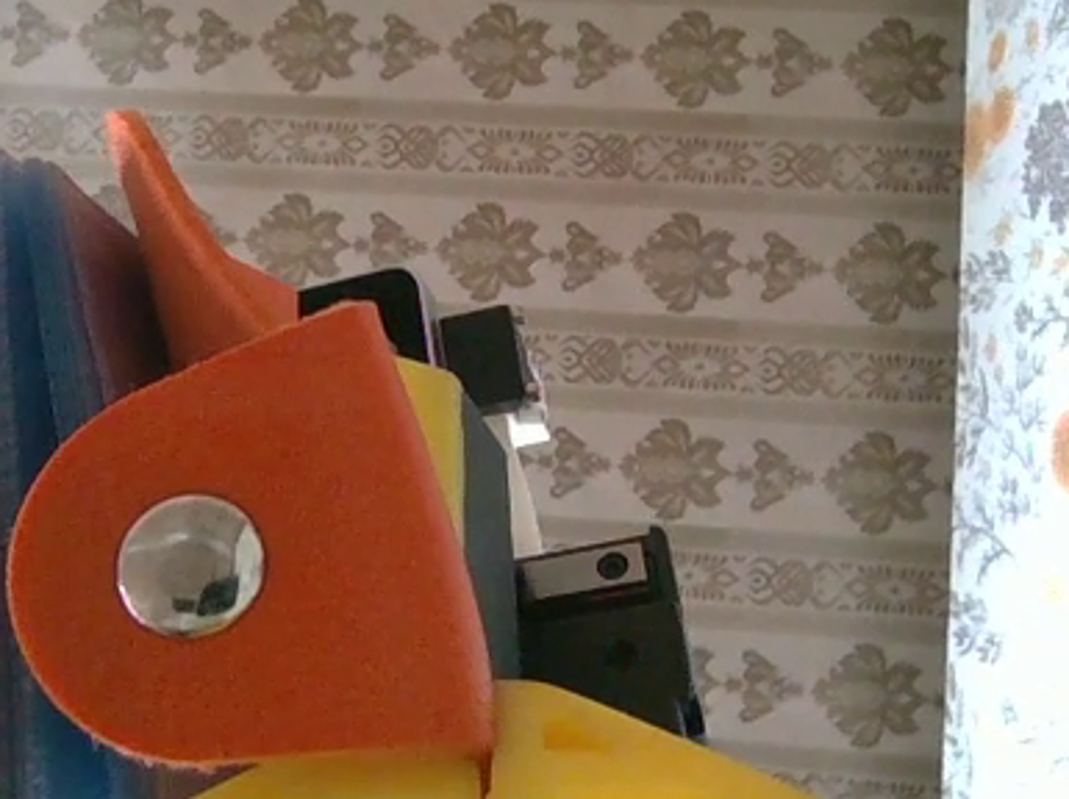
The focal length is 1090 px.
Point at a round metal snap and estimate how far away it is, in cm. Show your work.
Pixel: (192, 550)
Endpoints: (118, 565), (262, 565)
Apparent size = 262 - 118 = 144 px
Real size ≈ 1.1 cm
Distance = focal length · real size / apparent size = 1090 · 1.1 / 144 = 8.3 cm
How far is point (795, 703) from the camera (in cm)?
71.8
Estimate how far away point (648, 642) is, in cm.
18.6
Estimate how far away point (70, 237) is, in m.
0.10
